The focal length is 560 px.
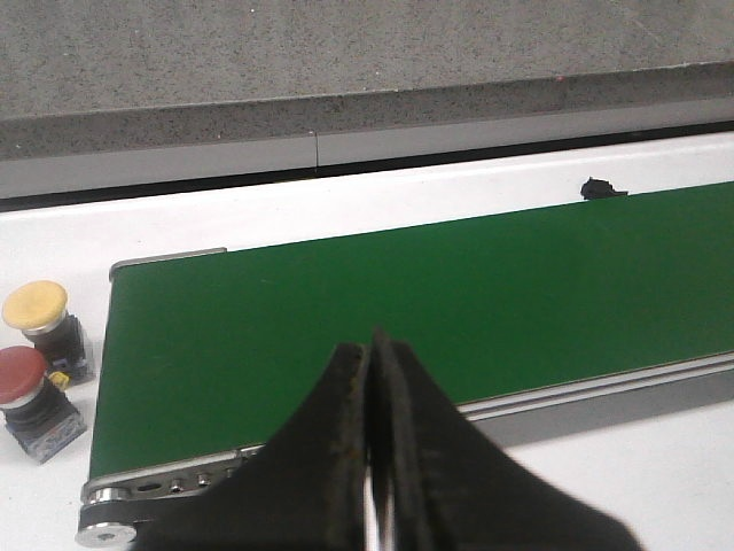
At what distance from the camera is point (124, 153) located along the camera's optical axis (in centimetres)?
51.3

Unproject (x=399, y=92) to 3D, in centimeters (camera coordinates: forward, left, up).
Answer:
(51.5, -2.9, 14.4)

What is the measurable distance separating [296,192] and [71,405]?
0.28 meters

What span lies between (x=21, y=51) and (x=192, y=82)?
0.589 ft

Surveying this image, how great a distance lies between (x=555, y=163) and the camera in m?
0.60

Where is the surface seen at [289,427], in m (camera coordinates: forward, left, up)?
(0.078, 0.011, -0.024)

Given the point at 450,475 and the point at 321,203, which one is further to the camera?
the point at 321,203

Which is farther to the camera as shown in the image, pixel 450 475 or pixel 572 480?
pixel 572 480

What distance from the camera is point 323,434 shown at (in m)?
0.07

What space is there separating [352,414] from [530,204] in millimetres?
501

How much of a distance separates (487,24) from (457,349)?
40.7 centimetres

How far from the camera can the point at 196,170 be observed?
0.55 m

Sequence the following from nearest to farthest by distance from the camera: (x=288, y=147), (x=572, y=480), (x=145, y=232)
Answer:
1. (x=572, y=480)
2. (x=145, y=232)
3. (x=288, y=147)

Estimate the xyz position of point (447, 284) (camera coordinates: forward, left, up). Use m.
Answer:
(0.385, -0.055, -0.023)

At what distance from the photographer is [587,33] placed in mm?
601

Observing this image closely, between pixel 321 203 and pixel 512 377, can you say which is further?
pixel 321 203

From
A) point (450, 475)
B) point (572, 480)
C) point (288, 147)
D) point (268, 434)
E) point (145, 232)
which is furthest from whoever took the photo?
point (288, 147)

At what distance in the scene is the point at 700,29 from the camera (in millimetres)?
617

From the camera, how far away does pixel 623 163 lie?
0.60 meters

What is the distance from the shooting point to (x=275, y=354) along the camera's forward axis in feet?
1.13

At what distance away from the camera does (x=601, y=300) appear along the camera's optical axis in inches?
14.85

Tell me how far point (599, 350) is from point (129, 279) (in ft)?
1.01

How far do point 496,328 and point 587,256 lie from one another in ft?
0.32
